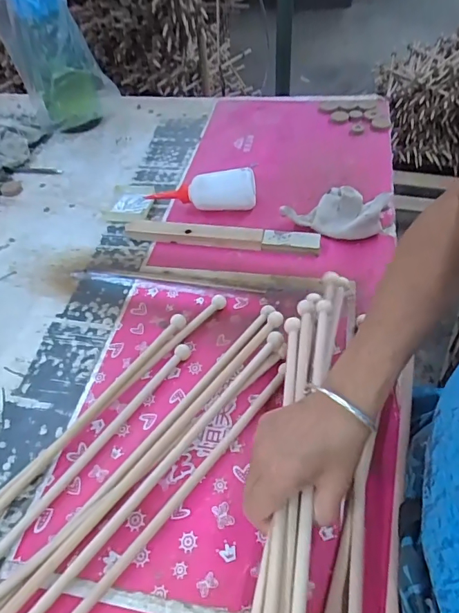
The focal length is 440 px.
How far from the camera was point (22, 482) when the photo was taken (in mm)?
441

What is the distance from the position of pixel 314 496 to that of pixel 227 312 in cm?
26.9

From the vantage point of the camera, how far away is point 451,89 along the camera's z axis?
149.1cm

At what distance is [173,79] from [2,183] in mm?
824

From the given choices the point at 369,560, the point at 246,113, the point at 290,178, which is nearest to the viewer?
the point at 369,560

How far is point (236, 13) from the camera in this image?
2207mm

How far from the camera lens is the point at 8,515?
1.395 feet

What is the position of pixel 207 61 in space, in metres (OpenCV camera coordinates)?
(-0.079, -0.891, 1.603)

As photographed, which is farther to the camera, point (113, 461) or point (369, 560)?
point (113, 461)

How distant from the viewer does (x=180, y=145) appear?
0.843m

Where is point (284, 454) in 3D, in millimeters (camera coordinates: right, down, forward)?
(43, 116, 344)

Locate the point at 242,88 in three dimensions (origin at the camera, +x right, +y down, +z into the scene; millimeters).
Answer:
(53, -893, 1811)

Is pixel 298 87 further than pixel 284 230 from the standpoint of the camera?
Yes

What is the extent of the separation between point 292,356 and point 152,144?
576 millimetres

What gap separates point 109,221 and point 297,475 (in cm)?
51.4

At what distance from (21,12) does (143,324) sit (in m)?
0.608

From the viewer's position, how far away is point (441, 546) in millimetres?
268

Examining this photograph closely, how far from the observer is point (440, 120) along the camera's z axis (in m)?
1.524

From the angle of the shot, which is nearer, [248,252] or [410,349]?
[410,349]

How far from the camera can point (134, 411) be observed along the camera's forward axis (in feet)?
1.591

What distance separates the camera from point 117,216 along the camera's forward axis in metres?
0.704

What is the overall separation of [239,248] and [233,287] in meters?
0.079

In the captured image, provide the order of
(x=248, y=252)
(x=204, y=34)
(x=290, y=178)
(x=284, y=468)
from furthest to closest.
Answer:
(x=204, y=34)
(x=290, y=178)
(x=248, y=252)
(x=284, y=468)
